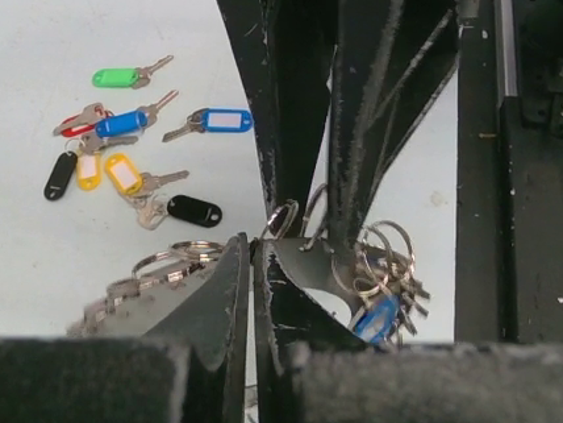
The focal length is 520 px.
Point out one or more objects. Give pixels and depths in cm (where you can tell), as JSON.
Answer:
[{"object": "loose keys", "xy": [122, 175], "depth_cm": 44.9}, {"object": "blue-tagged key", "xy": [375, 319]}]

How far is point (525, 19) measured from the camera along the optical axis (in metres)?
0.484

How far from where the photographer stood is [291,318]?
90 millimetres

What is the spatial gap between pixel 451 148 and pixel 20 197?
1.264 ft

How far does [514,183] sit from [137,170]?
0.321 m

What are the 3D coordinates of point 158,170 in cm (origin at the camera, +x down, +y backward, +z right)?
(-3.7, -45.4, -11.0)

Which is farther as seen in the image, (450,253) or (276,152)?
(450,253)

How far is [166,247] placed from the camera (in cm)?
42.0

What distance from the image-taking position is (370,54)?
0.132 m

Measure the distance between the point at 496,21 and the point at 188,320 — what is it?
53.1 centimetres

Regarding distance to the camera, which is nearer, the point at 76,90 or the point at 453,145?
the point at 453,145

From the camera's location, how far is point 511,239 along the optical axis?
1.332ft

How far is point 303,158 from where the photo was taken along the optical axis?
0.533ft

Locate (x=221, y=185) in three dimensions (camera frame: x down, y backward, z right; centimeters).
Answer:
(-2.3, -44.4, -5.2)

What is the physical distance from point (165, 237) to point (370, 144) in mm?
304

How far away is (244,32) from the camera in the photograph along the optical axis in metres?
0.141

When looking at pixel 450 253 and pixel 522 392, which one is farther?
pixel 450 253

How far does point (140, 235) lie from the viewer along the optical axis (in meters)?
0.426
